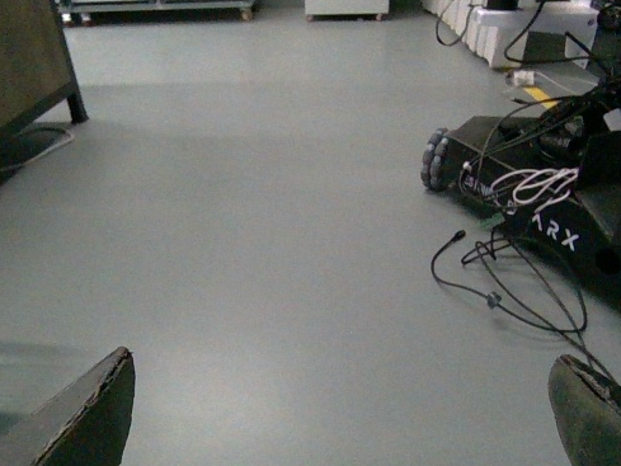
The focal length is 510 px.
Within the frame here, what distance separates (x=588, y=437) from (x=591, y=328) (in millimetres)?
853

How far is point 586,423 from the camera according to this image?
88 millimetres

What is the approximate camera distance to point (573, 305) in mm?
872

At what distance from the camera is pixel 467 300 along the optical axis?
90.7 cm

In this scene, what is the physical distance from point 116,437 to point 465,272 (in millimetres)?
954

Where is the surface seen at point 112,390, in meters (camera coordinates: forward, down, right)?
(0.086, 0.027, -0.034)

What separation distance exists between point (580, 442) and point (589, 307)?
899 millimetres

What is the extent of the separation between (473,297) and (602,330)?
0.208m

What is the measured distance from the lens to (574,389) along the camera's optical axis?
91 mm

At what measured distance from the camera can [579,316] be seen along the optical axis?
844 mm

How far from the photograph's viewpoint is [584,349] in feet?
2.578

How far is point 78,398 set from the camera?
79mm

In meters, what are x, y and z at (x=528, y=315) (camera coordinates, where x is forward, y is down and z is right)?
(0.859, 0.141, 0.371)

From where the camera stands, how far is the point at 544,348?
795 mm

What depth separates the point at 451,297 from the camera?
35.87 inches

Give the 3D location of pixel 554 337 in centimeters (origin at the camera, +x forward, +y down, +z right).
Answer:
(81.3, 16.8, 39.3)
